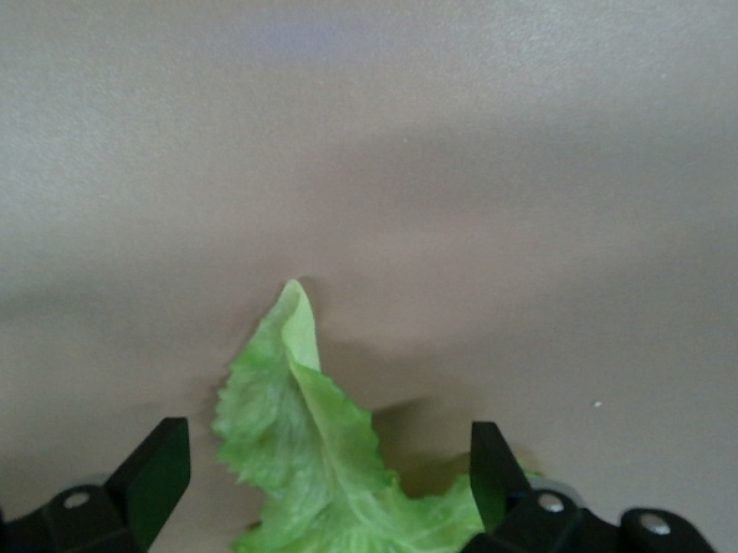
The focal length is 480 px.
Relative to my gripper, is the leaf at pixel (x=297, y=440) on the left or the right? left
